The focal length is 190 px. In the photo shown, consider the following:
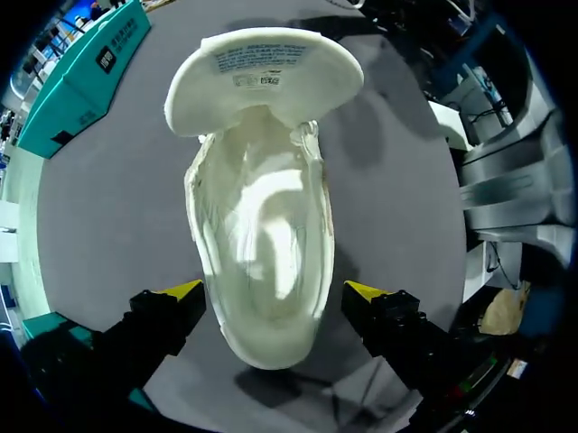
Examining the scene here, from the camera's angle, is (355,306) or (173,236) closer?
(355,306)

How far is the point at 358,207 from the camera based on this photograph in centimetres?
20.9

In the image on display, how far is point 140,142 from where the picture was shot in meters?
0.200

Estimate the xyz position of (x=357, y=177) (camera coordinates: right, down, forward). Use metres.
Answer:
(0.088, -0.046, 0.212)

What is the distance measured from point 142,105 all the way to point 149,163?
11.9cm

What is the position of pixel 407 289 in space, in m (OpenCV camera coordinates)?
(0.168, 0.098, 0.204)

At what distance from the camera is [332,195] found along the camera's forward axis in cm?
20.8

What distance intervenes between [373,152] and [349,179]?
5.6 cm

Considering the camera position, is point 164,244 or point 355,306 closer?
point 355,306

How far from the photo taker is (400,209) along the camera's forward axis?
0.212 m

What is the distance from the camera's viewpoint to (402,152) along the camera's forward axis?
0.723 ft

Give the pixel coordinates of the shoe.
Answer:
(261,225)

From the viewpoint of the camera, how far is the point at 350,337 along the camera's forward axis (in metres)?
0.194

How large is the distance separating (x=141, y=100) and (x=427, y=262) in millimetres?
508

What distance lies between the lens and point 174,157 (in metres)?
0.201

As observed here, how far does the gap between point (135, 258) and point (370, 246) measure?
0.291 meters

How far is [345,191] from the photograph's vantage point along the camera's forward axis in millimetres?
210
